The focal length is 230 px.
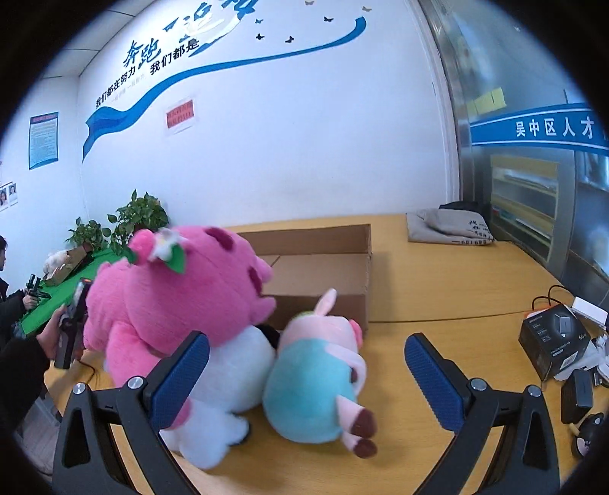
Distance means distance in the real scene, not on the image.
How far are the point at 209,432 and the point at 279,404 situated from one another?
8.0cm

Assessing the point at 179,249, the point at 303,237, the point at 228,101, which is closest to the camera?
the point at 179,249

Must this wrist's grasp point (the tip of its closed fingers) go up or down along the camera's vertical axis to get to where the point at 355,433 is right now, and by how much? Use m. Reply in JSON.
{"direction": "down", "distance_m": 0.099}

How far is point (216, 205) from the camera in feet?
3.977

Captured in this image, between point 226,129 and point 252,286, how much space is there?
114.4 centimetres

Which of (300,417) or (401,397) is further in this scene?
(401,397)

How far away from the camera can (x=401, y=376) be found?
0.261 metres

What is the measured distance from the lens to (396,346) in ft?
1.022

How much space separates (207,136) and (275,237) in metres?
0.850

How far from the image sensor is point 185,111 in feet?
3.298

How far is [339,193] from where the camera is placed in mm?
1041

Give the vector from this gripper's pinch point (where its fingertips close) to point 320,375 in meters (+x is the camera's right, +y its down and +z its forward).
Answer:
(0.011, 0.060, 0.057)

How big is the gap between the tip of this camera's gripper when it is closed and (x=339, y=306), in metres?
0.195

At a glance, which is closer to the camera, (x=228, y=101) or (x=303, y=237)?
(x=303, y=237)

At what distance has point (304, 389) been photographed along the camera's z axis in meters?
0.178

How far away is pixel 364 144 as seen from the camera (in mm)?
920

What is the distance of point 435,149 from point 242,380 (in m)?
1.098

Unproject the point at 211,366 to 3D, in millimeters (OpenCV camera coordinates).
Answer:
(-90, 99, 198)

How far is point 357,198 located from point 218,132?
795 millimetres

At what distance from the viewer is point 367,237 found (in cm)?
60.1

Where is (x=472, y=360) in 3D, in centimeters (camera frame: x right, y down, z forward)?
(23.4, 13.5, 24.6)

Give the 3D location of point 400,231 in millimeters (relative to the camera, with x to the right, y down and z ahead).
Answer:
(332, -112, 771)

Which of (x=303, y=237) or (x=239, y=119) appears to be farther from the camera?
(x=239, y=119)

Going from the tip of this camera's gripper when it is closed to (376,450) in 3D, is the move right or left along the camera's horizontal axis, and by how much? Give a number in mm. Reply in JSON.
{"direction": "right", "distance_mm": 61}

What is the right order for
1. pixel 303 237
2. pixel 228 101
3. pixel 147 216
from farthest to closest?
1. pixel 147 216
2. pixel 228 101
3. pixel 303 237

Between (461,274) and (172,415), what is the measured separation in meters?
0.563

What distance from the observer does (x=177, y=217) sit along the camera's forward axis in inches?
51.49
